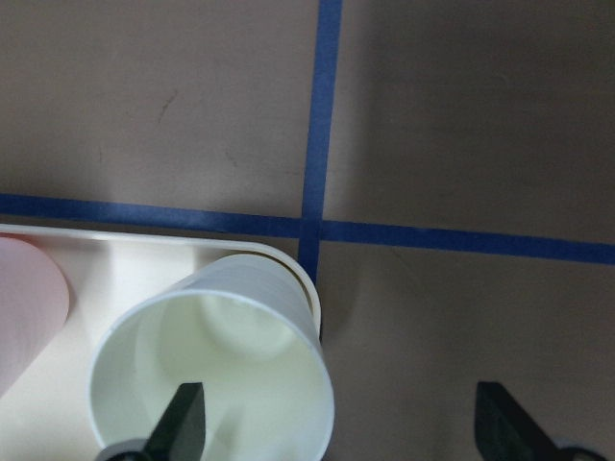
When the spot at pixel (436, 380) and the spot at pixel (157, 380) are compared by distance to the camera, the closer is the spot at pixel (157, 380).
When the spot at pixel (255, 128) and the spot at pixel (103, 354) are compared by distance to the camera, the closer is the spot at pixel (103, 354).
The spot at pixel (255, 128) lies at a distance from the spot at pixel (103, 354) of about 0.113 meters.
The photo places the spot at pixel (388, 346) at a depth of 0.224 meters.
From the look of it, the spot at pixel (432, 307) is 0.219 meters from the camera.
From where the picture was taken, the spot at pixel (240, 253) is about 0.213 meters away.
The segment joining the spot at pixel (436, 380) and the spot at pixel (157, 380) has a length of 0.136 meters.
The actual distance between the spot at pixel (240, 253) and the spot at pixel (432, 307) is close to 0.097 meters.
